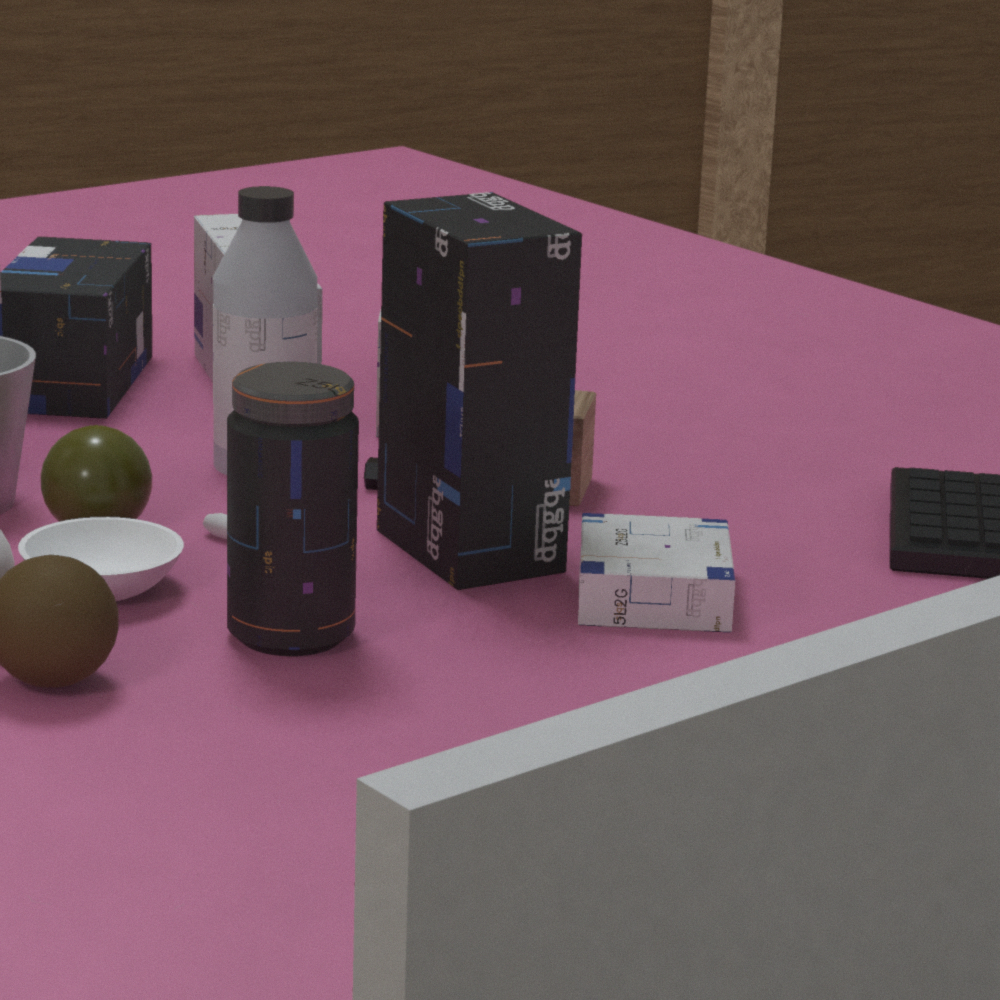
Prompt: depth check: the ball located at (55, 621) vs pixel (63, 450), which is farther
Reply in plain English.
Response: Comparing the ball located at (55, 621) with pixel (63, 450), the object at greater depth is pixel (63, 450).

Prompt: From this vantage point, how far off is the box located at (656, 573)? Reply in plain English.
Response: Looking through the camera, the box located at (656, 573) is about 1.23 m away.

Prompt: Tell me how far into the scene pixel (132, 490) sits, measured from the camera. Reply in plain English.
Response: Pixel (132, 490) has a depth from the camera of 1.31 m.

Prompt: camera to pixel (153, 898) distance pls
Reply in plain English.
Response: Pixel (153, 898) lies at roughly 0.98 m from the camera.

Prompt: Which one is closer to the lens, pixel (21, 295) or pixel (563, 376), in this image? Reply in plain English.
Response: Weighing pixel (21, 295) against pixel (563, 376) for camera distance, the nearer is pixel (563, 376).

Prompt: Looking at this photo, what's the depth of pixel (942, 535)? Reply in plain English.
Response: The distance between the lens and pixel (942, 535) is 1.34 m.

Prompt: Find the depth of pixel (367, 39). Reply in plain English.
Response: In camera coordinates, pixel (367, 39) has a depth of 3.85 m.

